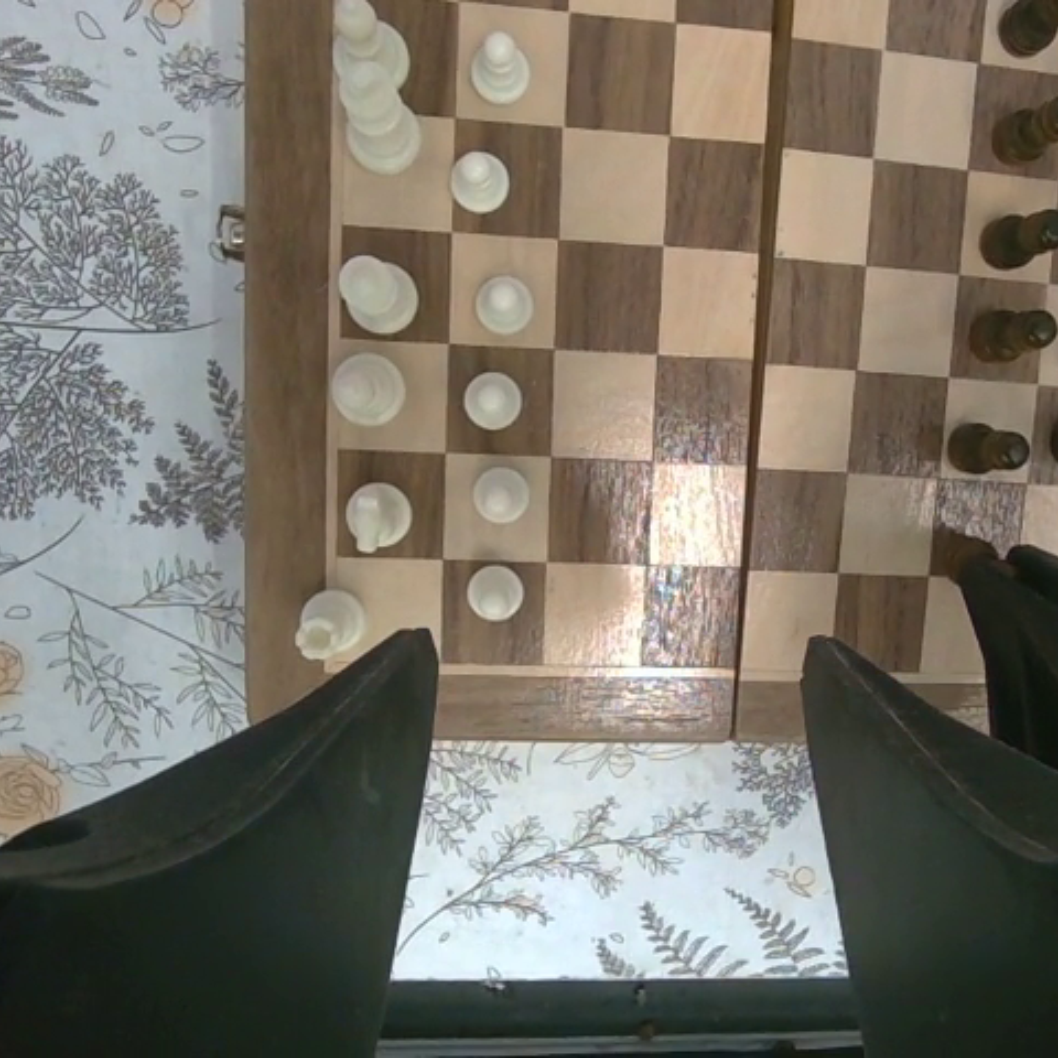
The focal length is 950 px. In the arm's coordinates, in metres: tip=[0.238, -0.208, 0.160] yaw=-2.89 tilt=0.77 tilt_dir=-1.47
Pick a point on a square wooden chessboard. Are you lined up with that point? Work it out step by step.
Square wooden chessboard: at (746, 373)
Going straight down, the gripper lands at: (561, 552)
Gap right in the picture ~ 0.054 m
Gap up in the picture ~ 0.052 m
Picture right, in the arm's axes = (cos(yaw), sin(yaw)) = (cos(-2.89), sin(-2.89)) = (-0.969, -0.249)
Picture up, in the arm's axes = (-sin(yaw), cos(yaw)) = (0.249, -0.969)
Move = gap right * picture right + gap up * picture up = 0.054 * (-0.969, -0.249) + 0.052 * (0.249, -0.969) = (-0.039, -0.064) m
Target = tip + move = (0.238, -0.208) + (-0.039, -0.064) = (0.199, -0.272) m
Length of the move = sqrt((-0.039)**2 + (-0.064)**2) = 0.075 m
Lined up (within 0.02 m)? 0.075 >= 0.02, so no
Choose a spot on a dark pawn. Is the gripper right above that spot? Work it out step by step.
Dark pawn: at (1019, 236)
Going straight down, the gripper lands at: (561, 552)
Gap right in the picture ~ 0.127 m
Gap up in the picture ~ 0.090 m
Picture right, in the arm's axes = (cos(yaw), sin(yaw)) = (cos(-2.89), sin(-2.89)) = (-0.969, -0.249)
Picture up, in the arm's axes = (-sin(yaw), cos(yaw)) = (0.249, -0.969)
Move = gap right * picture right + gap up * picture up = 0.127 * (-0.969, -0.249) + 0.090 * (0.249, -0.969) = (-0.101, -0.119) m
Target = tip + move = (0.238, -0.208) + (-0.101, -0.119) = (0.137, -0.327) m
Length of the move = sqrt((-0.101)**2 + (-0.119)**2) = 0.156 m
Lined up (within 0.02 m)? 0.156 >= 0.02, so no
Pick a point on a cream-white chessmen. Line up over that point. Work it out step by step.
Cream-white chessmen: at (375, 285)
Going straight down, the gripper lands at: (561, 552)
Gap right in the picture ~ -0.050 m
Gap up in the picture ~ 0.073 m
Picture right, in the arm's axes = (cos(yaw), sin(yaw)) = (cos(-2.89), sin(-2.89)) = (-0.969, -0.249)
Picture up, in the arm's axes = (-sin(yaw), cos(yaw)) = (0.249, -0.969)
Move = gap right * picture right + gap up * picture up = -0.050 * (-0.969, -0.249) + 0.073 * (0.249, -0.969) = (0.067, -0.058) m
Target = tip + move = (0.238, -0.208) + (0.067, -0.058) = (0.305, -0.266) m
Length of the move = sqrt(0.067**2 + (-0.058)**2) = 0.089 m
Lined up already (within 0.02 m)? 0.089 >= 0.02, so no
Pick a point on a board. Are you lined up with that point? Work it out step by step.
Board: at (902, 82)
Going straight down, the gripper lands at: (561, 552)
Gap right in the picture ~ 0.099 m
Gap up in the picture ~ 0.137 m
Picture right, in the arm's axes = (cos(yaw), sin(yaw)) = (cos(-2.89), sin(-2.89)) = (-0.969, -0.249)
Picture up, in the arm's axes = (-sin(yaw), cos(yaw)) = (0.249, -0.969)
Move = gap right * picture right + gap up * picture up = 0.099 * (-0.969, -0.249) + 0.137 * (0.249, -0.969) = (-0.062, -0.157) m
Target = tip + move = (0.238, -0.208) + (-0.062, -0.157) = (0.176, -0.365) m
Length of the move = sqrt((-0.062)**2 + (-0.157)**2) = 0.169 m
Lined up (within 0.02 m)? 0.169 >= 0.02, so no
